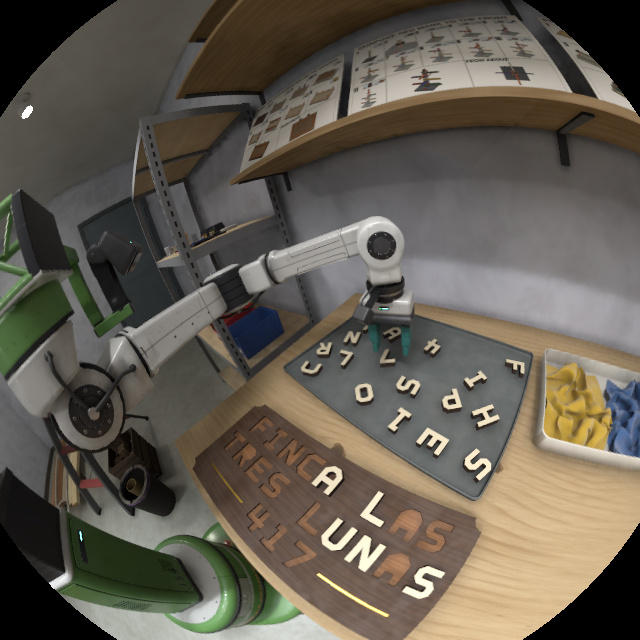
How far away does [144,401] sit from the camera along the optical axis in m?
1.849

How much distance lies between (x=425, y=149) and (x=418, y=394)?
589mm

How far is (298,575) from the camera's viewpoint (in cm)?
17.2

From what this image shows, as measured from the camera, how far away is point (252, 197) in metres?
0.971

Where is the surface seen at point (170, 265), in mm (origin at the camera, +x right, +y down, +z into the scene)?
(-698, -254, 886)

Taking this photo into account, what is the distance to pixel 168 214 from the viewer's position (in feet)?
1.831

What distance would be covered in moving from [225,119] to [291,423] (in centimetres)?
116.9

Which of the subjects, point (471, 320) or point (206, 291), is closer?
point (206, 291)

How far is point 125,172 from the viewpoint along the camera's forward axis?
1625 millimetres

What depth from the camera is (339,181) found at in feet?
2.120

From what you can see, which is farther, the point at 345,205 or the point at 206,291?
the point at 345,205

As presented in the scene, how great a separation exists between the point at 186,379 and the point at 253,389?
1.946 metres

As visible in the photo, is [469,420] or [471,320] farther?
[471,320]

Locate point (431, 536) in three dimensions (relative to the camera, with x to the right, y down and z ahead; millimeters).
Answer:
(154, 300, 186)

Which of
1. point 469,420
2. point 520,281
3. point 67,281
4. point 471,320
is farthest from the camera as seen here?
point 67,281

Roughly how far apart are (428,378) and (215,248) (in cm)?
75.6

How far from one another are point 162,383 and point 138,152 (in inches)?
90.45

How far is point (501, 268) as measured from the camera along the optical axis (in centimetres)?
45.7

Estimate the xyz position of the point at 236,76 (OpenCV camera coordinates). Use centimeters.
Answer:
(-27.0, -78.7, 39.4)

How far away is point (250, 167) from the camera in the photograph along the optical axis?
0.532 meters

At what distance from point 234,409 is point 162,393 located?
6.802 ft

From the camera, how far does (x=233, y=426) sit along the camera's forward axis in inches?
17.59

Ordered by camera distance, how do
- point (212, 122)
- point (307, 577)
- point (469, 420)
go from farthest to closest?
point (212, 122), point (469, 420), point (307, 577)
